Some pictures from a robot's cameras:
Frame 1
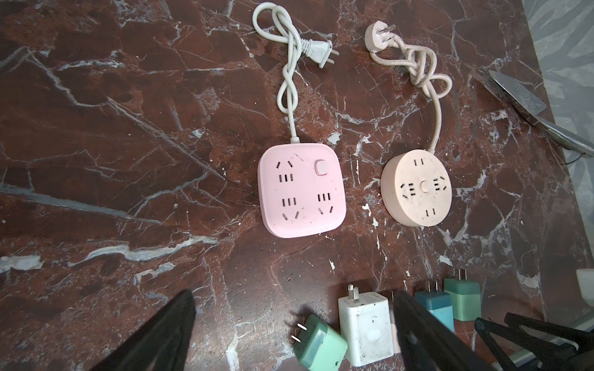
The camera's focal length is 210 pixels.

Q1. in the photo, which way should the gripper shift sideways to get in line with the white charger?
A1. right

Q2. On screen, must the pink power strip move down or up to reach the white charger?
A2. down

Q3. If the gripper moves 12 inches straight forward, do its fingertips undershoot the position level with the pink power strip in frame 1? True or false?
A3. False.

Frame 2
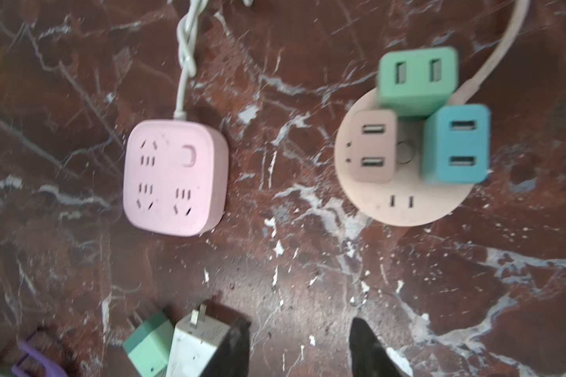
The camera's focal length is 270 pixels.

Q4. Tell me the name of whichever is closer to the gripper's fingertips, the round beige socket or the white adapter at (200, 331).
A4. round beige socket

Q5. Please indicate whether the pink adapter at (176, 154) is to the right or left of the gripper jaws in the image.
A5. left

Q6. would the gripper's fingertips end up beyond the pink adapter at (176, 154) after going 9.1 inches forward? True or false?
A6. True.

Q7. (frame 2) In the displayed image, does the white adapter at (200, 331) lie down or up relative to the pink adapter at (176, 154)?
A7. down

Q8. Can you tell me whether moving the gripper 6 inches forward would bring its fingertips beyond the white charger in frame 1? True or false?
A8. True.

